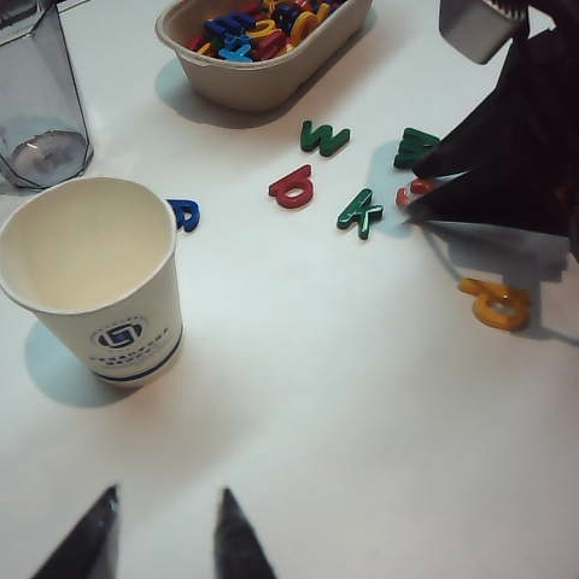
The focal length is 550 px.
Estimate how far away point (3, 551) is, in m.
0.237
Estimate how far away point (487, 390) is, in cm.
25.4
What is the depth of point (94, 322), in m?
0.211
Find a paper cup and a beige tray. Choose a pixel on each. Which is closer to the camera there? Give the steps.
Paper cup: at (83, 253), depth ≈ 26.2 cm
Beige tray: at (237, 85), depth ≈ 35.8 cm
Compare the depths: 26.2 < 35.8
Answer: paper cup
